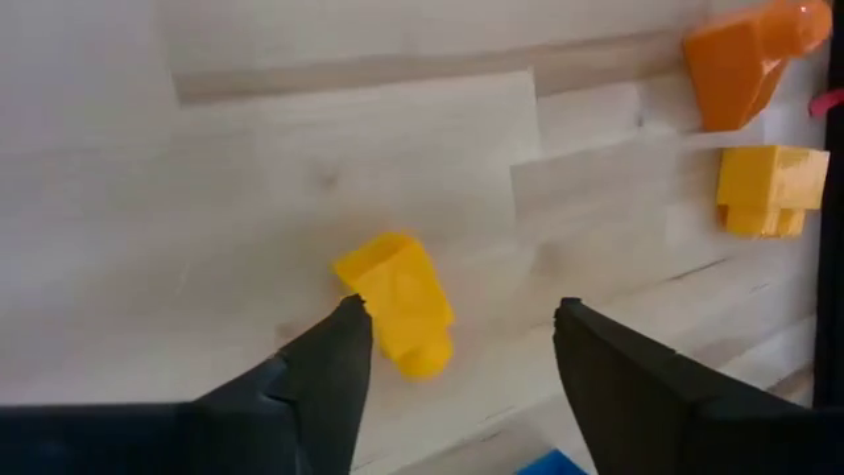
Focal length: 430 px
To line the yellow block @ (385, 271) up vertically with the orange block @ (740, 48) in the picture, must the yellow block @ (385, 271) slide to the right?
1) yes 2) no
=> 1
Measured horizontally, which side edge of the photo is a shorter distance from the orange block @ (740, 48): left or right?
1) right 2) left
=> 1
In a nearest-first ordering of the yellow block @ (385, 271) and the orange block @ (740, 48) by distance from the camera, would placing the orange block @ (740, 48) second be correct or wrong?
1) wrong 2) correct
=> 2
